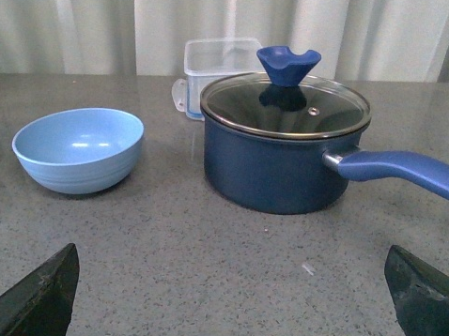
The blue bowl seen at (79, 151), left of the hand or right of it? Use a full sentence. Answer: From the hand's current position, the blue bowl seen at (79, 151) is to the left.
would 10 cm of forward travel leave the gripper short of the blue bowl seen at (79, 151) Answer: Yes.
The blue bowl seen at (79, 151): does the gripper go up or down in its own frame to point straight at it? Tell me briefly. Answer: It's down in the gripper's frame.
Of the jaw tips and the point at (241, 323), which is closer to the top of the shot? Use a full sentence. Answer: The jaw tips are closer to the top edge than the point at (241, 323).
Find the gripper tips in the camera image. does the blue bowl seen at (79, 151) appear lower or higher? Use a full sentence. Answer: In the camera image, the blue bowl seen at (79, 151) appears higher than the gripper tips.
